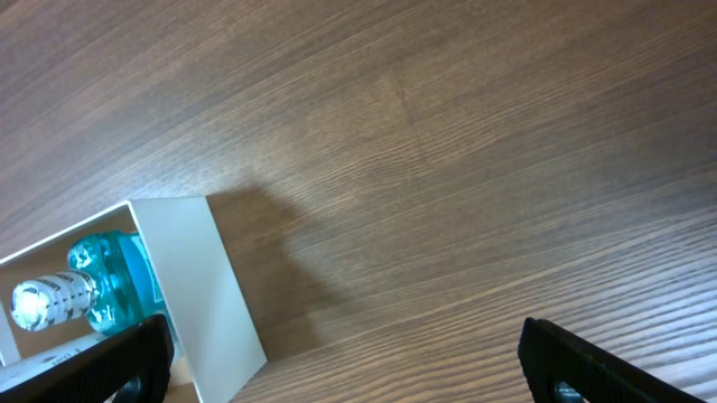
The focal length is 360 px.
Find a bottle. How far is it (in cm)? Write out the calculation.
Location: (105, 290)
Opposite edges: (72, 247), (93, 328)
Size in pixels = √((93 − 72)² + (328 − 247)²) = 84 px
True size ≈ 6.0 cm
Distance = focal length × true size ÷ size in pixels = 360 × 6.0 ÷ 84 = 25.7 cm
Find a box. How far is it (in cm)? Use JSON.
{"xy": [173, 222], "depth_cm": 32.0}
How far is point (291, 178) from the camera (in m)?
0.363
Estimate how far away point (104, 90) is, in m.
0.406
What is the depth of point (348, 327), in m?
0.356
